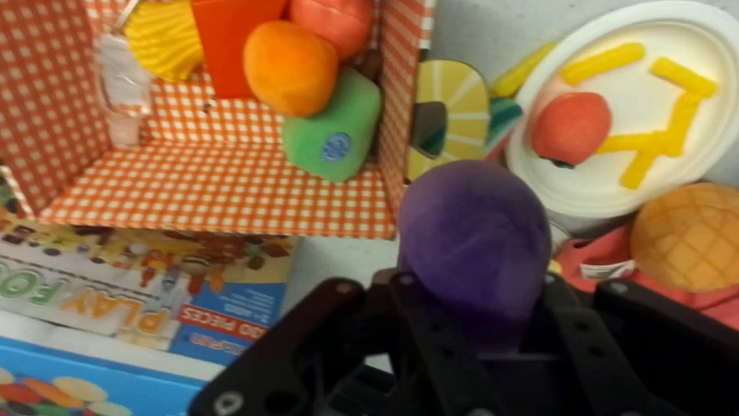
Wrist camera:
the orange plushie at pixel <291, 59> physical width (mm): 54
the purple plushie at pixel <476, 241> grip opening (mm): 52
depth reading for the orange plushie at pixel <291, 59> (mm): 236
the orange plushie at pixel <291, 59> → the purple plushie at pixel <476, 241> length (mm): 167
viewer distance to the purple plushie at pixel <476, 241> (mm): 118
